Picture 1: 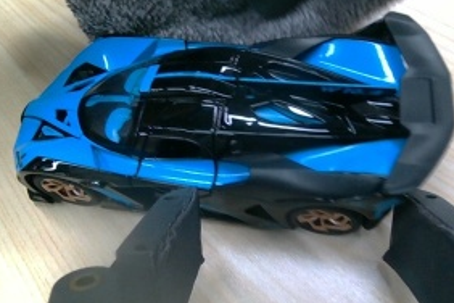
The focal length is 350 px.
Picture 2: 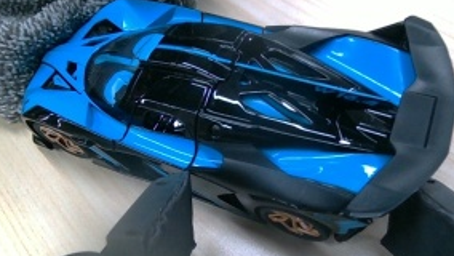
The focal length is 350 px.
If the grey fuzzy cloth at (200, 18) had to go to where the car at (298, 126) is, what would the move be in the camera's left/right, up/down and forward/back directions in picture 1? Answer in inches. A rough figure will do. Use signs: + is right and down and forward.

(+1, +2, -2)

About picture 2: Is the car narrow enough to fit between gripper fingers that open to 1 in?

no

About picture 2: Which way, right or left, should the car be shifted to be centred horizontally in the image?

left

